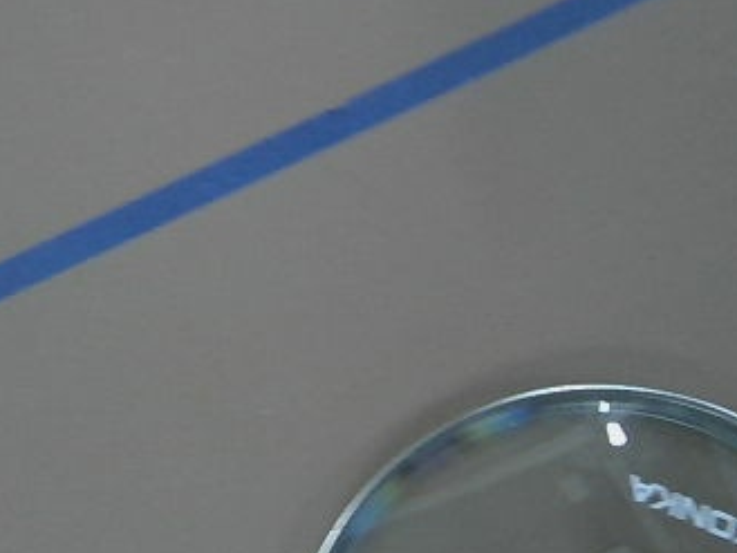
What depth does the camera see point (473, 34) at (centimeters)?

about 30.9 cm

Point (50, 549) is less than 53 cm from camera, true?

yep

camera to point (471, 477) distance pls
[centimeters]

about 30.1 cm

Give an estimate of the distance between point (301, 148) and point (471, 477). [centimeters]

about 10.8 cm

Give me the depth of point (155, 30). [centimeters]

about 30.7 cm

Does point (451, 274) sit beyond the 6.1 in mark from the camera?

yep

